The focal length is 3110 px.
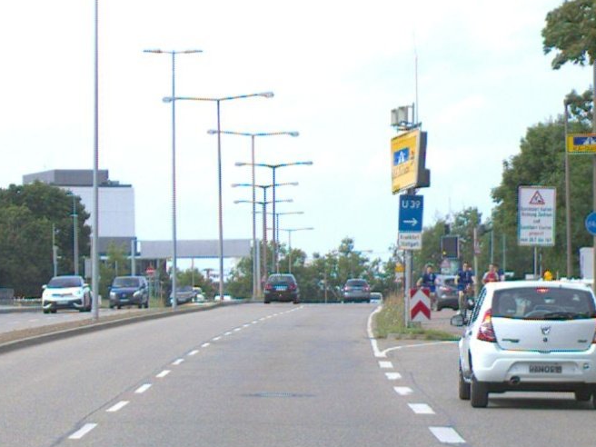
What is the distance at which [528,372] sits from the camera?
119 feet

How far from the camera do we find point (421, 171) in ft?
252

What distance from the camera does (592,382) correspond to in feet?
121

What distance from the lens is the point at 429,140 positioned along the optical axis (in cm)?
7627

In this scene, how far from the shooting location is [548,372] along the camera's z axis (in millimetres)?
36145
